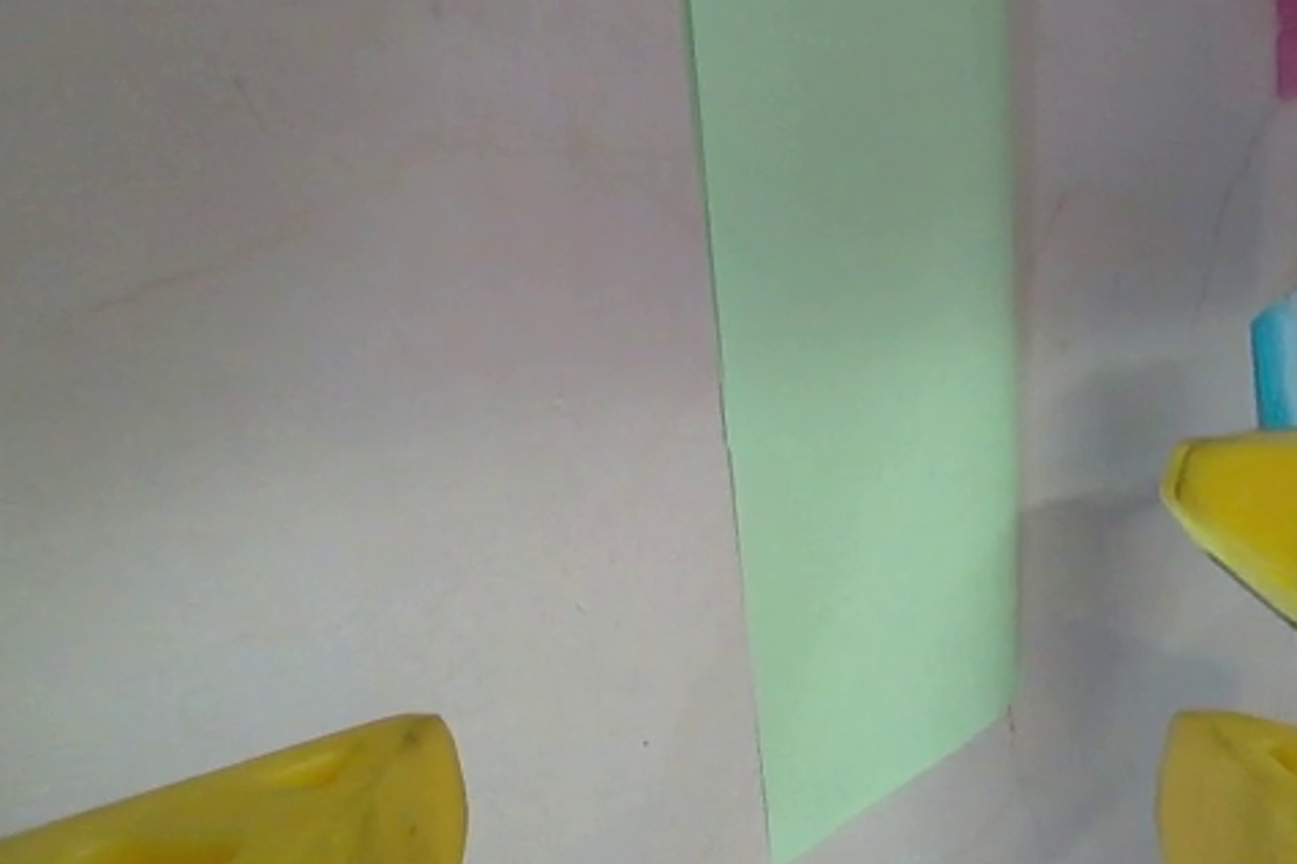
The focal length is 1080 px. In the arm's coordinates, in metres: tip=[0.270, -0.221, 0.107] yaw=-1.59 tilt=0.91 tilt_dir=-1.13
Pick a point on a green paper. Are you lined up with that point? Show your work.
Green paper: at (848, 31)
Spot straight below the gripper: (330, 580)
Error right in the picture ≈ 0.113 m
Error up in the picture ≈ 0.094 m
Picture right, in the arm's axes = (cos(yaw), sin(yaw)) = (cos(-1.59), sin(-1.59)) = (-0.019, -1.000)
Picture up, in the arm's axes = (-sin(yaw), cos(yaw)) = (1.000, -0.019)
Move = error right · picture right + error up · picture up = 0.113 · (-0.019, -1.000) + 0.094 · (1.000, -0.019) = (0.092, -0.115) m
Goal = tip + move = (0.270, -0.221) + (0.092, -0.115) = (0.362, -0.336) m
Length of the move = √(0.092² + (-0.115)²) = 0.147 m
Lined up (within 0.02 m)? 0.147 ≥ 0.02, so no
